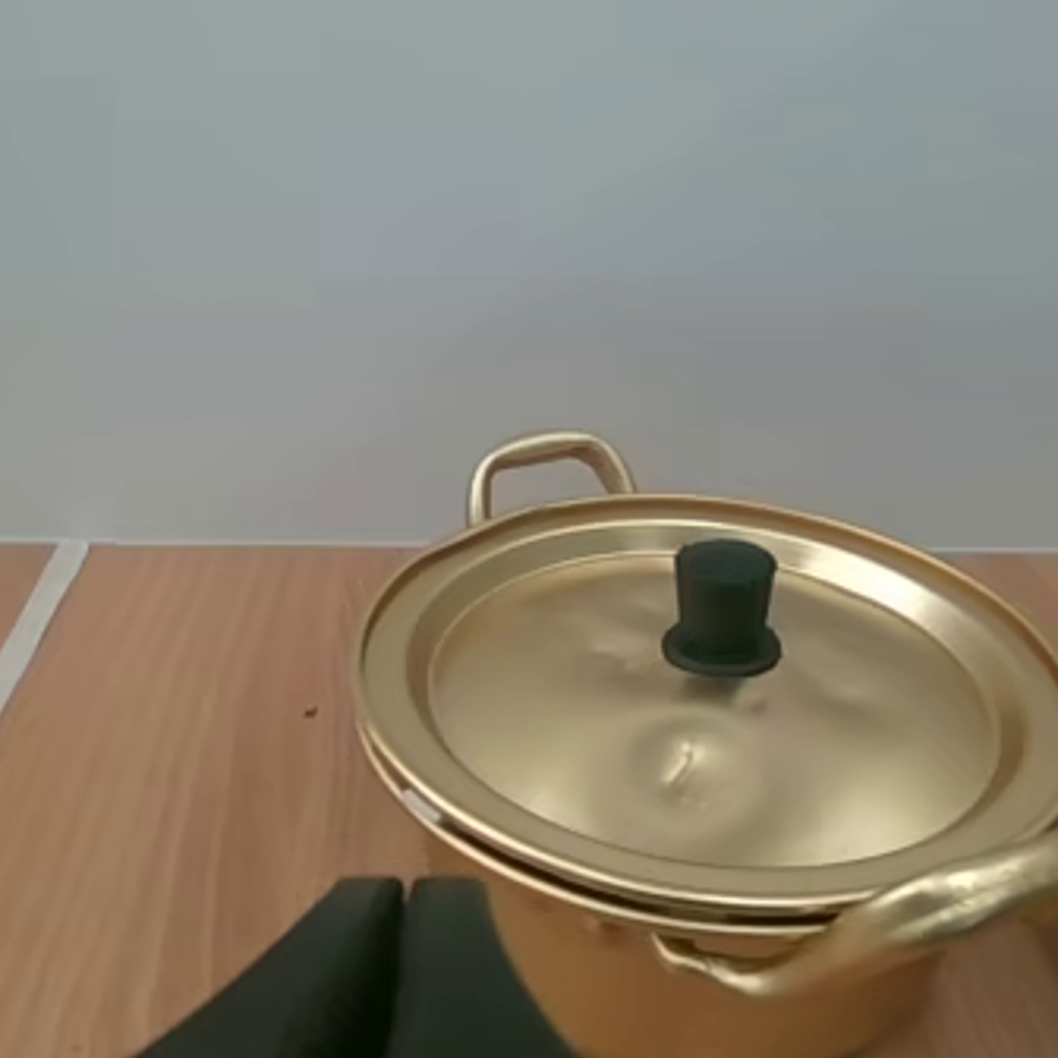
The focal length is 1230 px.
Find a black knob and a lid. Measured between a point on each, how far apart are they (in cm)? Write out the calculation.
Black knob: pixel (719, 637), depth ≈ 28.1 cm
Lid: pixel (776, 722), depth ≈ 26.9 cm
Offset across the image ≈ 2.1 cm
Depth offset = 28.1 - 26.9 = 1.2 cm
Straight-line distance = √(offset across the image² + depth offset²) = √(2.1² + 1.2²) = 2.4 cm
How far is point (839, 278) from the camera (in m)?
0.449
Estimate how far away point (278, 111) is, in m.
0.409
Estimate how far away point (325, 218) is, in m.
0.429
